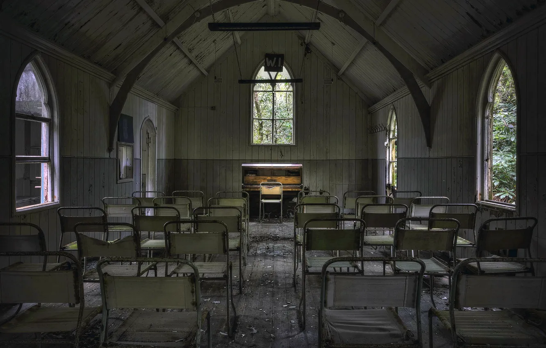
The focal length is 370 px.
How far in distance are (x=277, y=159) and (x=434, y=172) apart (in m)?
5.23

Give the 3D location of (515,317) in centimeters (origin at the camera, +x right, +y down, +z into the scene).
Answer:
(143, 85, 218)

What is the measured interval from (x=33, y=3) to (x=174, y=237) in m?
3.19

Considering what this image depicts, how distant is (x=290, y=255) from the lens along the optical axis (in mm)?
5641

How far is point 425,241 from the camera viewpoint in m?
3.11

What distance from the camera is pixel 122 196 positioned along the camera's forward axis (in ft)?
23.8

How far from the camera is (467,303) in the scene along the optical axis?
1874 mm

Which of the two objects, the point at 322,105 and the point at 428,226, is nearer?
the point at 428,226

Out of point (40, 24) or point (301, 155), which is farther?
point (301, 155)

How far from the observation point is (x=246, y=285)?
13.9 feet

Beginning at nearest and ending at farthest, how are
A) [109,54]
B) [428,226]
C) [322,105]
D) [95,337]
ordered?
1. [95,337]
2. [428,226]
3. [109,54]
4. [322,105]

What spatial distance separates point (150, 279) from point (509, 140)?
4.63 m

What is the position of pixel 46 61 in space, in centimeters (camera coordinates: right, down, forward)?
(-294, -147, 479)

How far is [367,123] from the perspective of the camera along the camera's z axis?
1084cm

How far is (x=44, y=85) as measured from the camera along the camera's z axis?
4.86 meters

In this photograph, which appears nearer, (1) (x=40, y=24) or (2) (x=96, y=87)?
(1) (x=40, y=24)

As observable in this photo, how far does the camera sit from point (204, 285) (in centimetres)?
421

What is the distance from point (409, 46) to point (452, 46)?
1.04 metres

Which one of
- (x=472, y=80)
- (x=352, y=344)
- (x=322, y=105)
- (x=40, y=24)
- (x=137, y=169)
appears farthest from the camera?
(x=322, y=105)

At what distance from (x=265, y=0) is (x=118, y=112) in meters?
4.93

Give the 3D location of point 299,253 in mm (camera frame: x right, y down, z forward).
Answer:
(387, 1166, 5375)

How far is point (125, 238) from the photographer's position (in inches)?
110

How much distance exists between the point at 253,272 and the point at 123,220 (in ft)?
10.8
